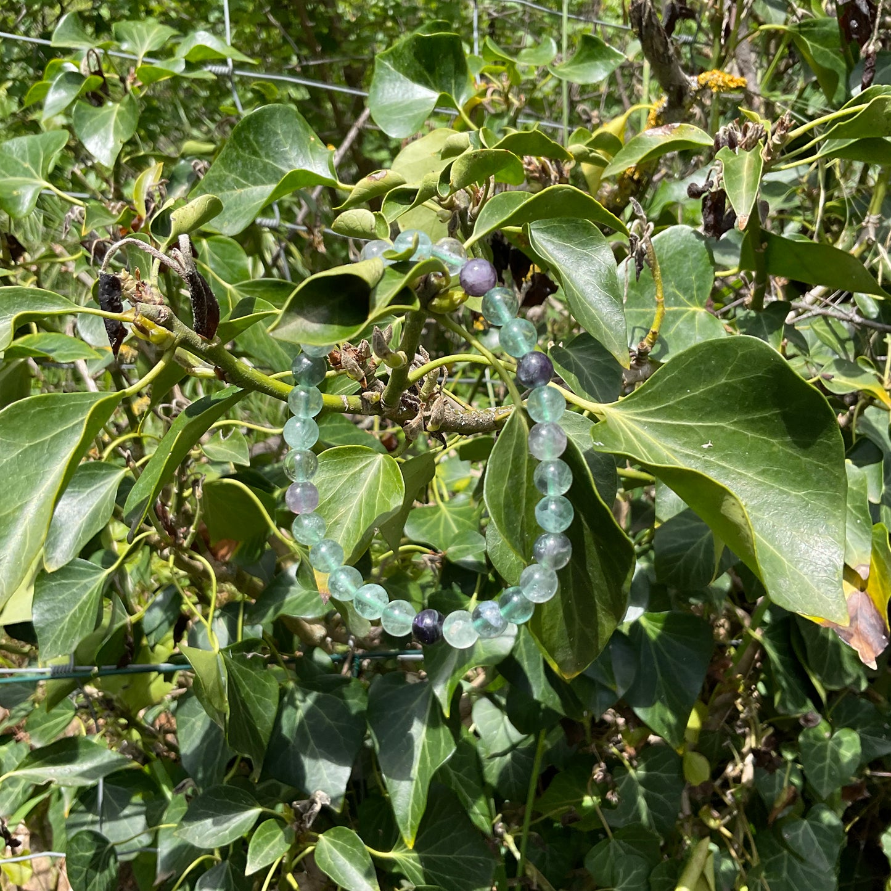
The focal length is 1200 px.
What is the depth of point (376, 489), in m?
0.279
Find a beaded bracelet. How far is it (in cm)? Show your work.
Location: (541, 447)
Opposite edges: (430, 644), (455, 240)
Size in pixels = sqrt((455 - 430)**2 + (644 - 240)**2) = 405 px
Actual size ~ 8.8 cm
Distance from the camera = focal length * actual size / size in pixels = 1200 * 8.8 / 405 = 26.1 cm
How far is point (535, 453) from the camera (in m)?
0.243
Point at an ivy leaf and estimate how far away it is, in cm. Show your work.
Location: (757, 466)
Opposite edges: (669, 364), (846, 618)
Size in pixels = sqrt((846 - 669)**2 + (618 - 364)**2) = 310 px
Actual size ~ 6.4 cm
Distance from the camera = focal length * actual size / size in pixels = 1200 * 6.4 / 310 = 24.8 cm
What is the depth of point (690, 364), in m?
0.256
